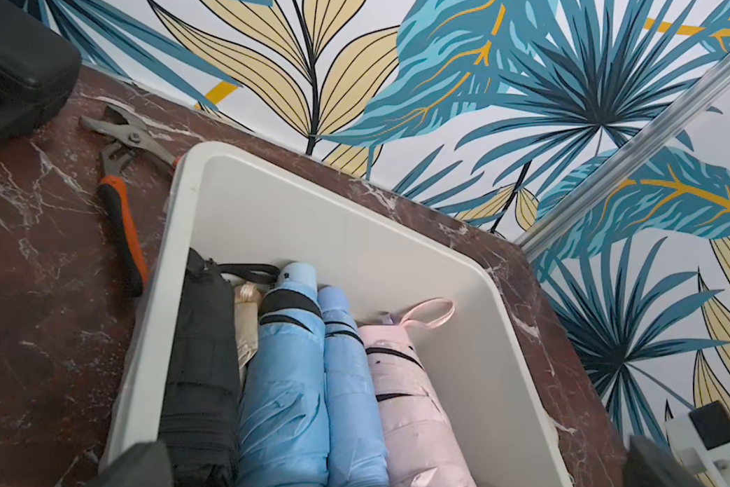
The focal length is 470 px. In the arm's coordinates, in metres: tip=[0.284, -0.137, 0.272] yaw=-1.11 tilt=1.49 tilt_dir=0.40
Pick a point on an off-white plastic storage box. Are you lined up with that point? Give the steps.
Off-white plastic storage box: pixel (248, 213)
Going straight down, the gripper lands: below the image
Offset right in the image ≈ -0.013 m
Offset up in the image ≈ 0.228 m
Image right, in the arm's axes = (cos(yaw), sin(yaw)) = (cos(-1.11), sin(-1.11)) = (0.445, -0.896)
Image up, in the arm's axes = (-sin(yaw), cos(yaw)) = (0.896, 0.445)
Move = offset right × image right + offset up × image up = -0.013 × (0.445, -0.896) + 0.228 × (0.896, 0.445) = (0.199, 0.113) m
Target = tip + move = (0.284, -0.137) + (0.199, 0.113) = (0.483, -0.024) m
Distance to move = √(0.199² + 0.113²) = 0.229 m
Lined up (within 0.02 m)? 0.229 ≥ 0.02, so no
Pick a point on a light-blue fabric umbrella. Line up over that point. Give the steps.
Light-blue fabric umbrella: pixel (286, 423)
Going straight down, the gripper lands: below the image
Offset right in the image ≈ 0.058 m
Offset up in the image ≈ 0.112 m
Image right, in the arm's axes = (cos(yaw), sin(yaw)) = (cos(-1.11), sin(-1.11)) = (0.445, -0.896)
Image up, in the arm's axes = (-sin(yaw), cos(yaw)) = (0.896, 0.445)
Move = offset right × image right + offset up × image up = 0.058 × (0.445, -0.896) + 0.112 × (0.896, 0.445) = (0.126, -0.002) m
Target = tip + move = (0.284, -0.137) + (0.126, -0.002) = (0.410, -0.139) m
Distance to move = √(0.126² + (-0.002)²) = 0.126 m
Lined up to begin with (within 0.02 m)? 0.126 ≥ 0.02, so no
